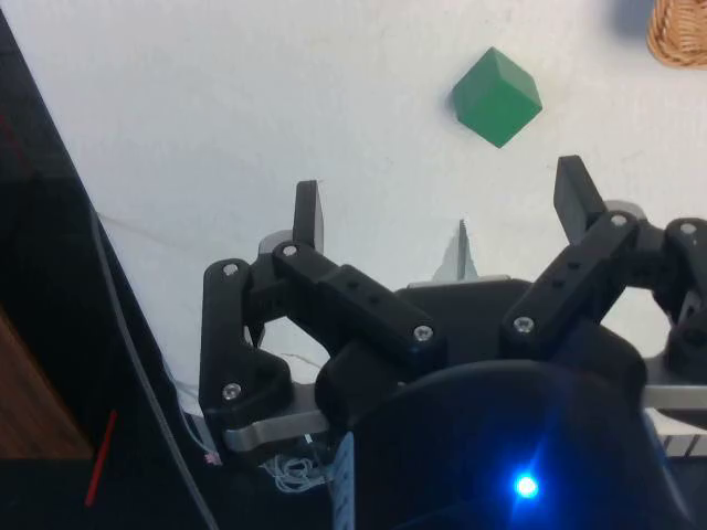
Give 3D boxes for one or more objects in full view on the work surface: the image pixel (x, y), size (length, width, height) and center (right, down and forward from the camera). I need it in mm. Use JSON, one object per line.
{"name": "green cube", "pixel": [496, 97], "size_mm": [52, 51, 50], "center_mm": [119, -143, 565]}

